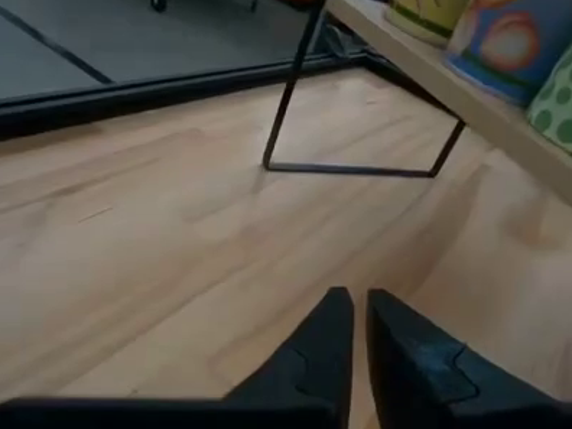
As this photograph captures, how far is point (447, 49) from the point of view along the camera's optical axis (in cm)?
24.5

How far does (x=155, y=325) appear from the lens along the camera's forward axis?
0.24 metres

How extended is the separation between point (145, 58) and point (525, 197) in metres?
2.53

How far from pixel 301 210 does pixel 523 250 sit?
219mm

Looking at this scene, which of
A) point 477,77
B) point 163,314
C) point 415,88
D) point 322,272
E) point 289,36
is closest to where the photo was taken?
point 477,77

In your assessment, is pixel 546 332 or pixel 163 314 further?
pixel 546 332

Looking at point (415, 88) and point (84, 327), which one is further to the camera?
point (415, 88)

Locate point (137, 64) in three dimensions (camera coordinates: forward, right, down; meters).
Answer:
(2.574, -0.776, -0.793)

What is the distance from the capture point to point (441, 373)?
0.06 meters

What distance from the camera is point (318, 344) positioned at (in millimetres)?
75

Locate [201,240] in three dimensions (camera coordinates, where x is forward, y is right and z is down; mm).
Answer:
(302, -53, 17)

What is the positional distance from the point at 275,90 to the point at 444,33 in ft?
0.99

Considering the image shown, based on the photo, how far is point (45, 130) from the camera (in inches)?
13.67

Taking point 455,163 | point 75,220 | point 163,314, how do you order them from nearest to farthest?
point 163,314 < point 75,220 < point 455,163

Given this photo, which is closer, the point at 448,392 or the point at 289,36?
the point at 448,392

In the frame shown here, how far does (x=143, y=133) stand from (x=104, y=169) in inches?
2.57

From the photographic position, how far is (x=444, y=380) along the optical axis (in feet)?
0.20

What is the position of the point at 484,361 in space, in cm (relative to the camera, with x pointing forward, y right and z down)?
(6.7, 3.0, 2.2)

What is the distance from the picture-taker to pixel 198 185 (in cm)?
34.9

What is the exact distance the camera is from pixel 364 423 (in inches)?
8.79

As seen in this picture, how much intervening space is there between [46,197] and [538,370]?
13.01 inches

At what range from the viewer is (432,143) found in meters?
0.56

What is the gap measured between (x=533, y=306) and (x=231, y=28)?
353.1 cm
